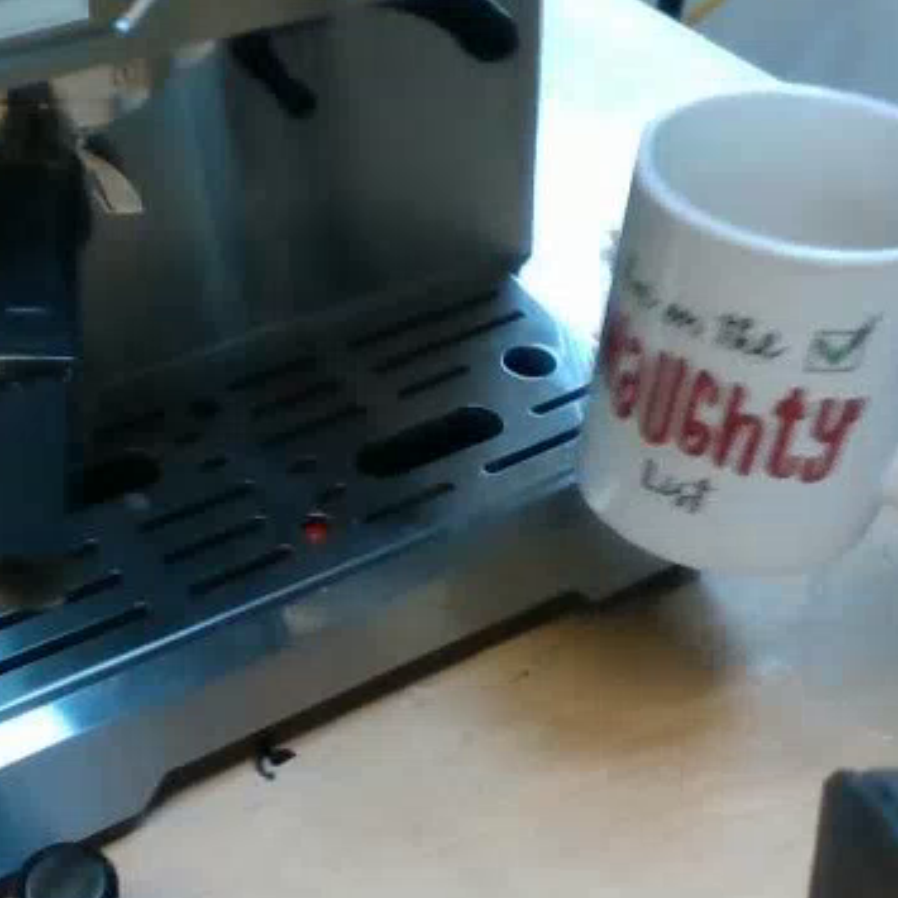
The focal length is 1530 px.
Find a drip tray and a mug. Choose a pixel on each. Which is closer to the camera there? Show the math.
Drip tray: pixel (335, 499), depth ≈ 47.5 cm
Mug: pixel (800, 264), depth ≈ 33.1 cm
Compare the depths: 33.1 < 47.5
Closer to the camera: mug
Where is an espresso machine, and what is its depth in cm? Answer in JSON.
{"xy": [233, 486], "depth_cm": 47.7}
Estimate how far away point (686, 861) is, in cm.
45.1
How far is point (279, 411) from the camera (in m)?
0.506
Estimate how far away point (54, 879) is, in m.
0.354
